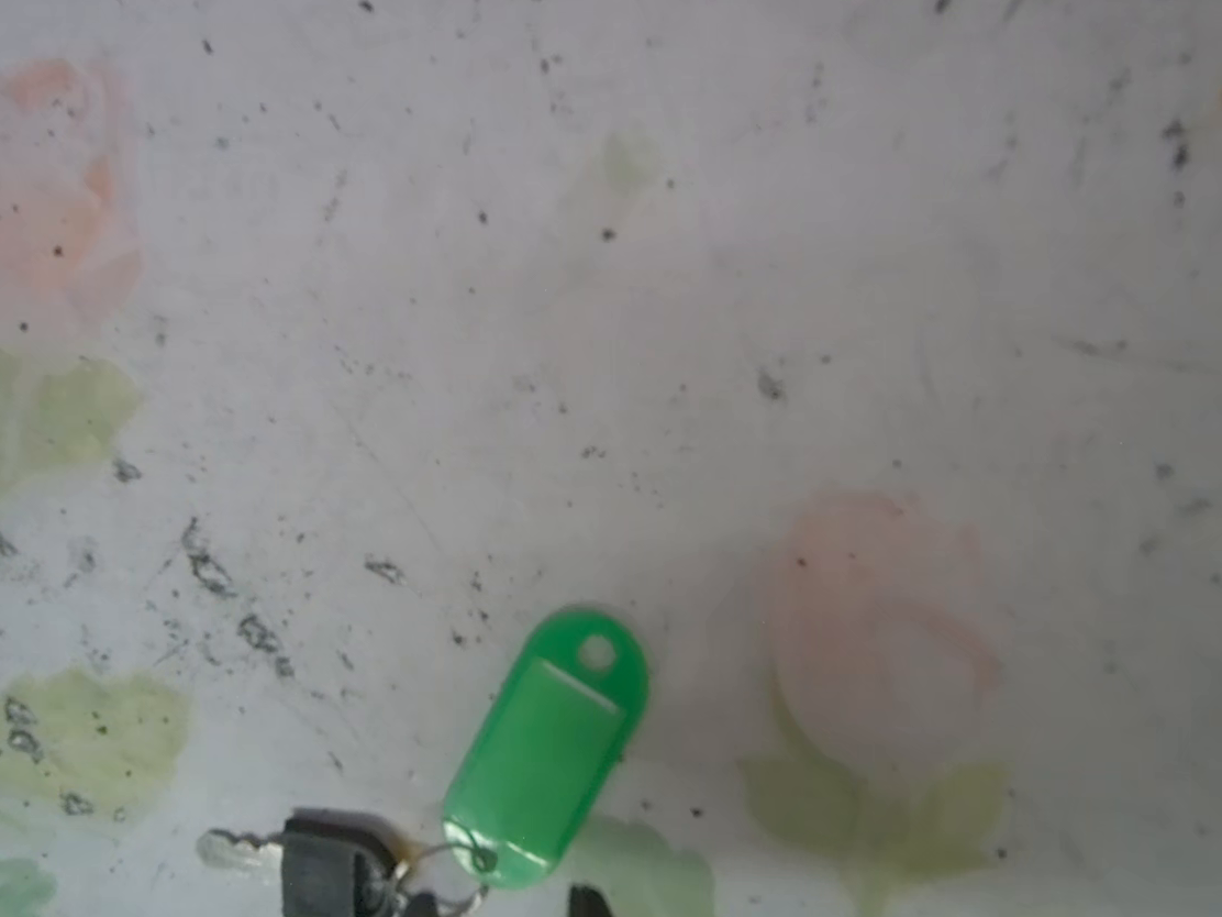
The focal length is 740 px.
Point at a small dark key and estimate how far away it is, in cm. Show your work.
Pixel: (336, 859)
Endpoints: (280, 865), (393, 881)
Apparent size = sqrt((393 - 280)^2 + (881 - 865)^2) = 114 px
Actual size ≈ 2.1 cm
Depth = focal length * actual size / apparent size = 740 * 2.1 / 114 = 13.6 cm
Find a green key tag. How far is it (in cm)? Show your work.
Pixel: (570, 703)
Endpoints: (476, 877), (615, 621)
Apparent size = sqrt((615 - 476)^2 + (877 - 621)^2) = 291 px
Actual size ≈ 4.9 cm
Depth = focal length * actual size / apparent size = 740 * 4.9 / 291 = 12.5 cm
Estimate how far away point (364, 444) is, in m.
0.127
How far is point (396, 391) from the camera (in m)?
0.125
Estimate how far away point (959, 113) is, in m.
0.107
